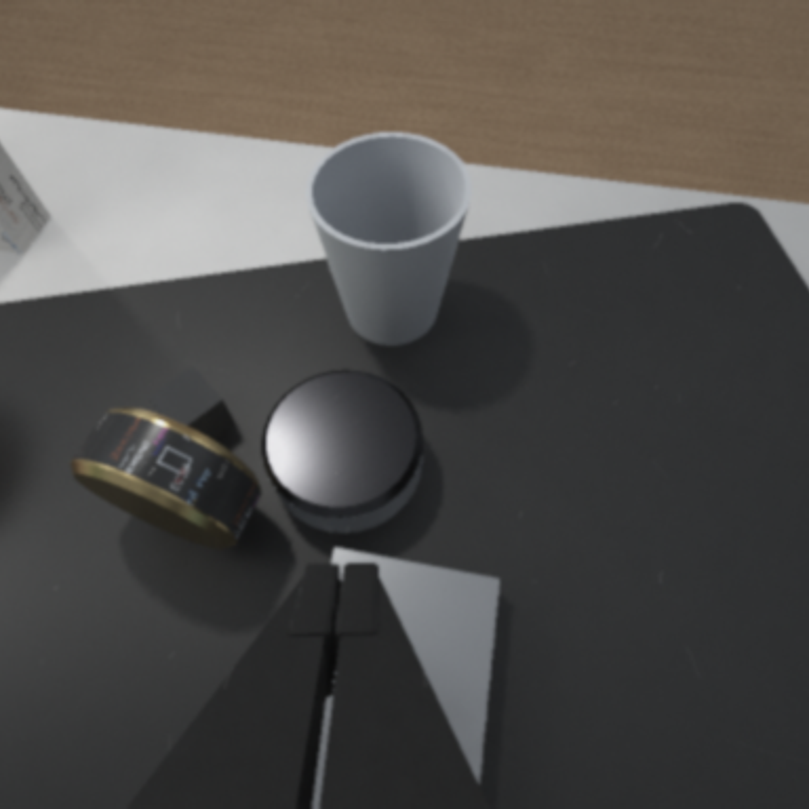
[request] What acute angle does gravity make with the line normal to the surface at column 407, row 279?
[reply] 83°
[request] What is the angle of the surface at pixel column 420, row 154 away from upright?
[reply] 8°
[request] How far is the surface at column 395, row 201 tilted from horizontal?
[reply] 82°
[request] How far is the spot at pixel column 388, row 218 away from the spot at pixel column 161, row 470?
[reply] 20.7 cm
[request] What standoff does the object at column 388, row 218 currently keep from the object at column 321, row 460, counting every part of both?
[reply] 3.6 cm
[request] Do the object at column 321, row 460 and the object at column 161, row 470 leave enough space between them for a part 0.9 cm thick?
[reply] No
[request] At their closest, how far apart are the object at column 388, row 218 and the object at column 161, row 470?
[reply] 11.2 cm
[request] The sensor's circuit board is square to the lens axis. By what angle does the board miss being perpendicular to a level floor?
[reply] 61°
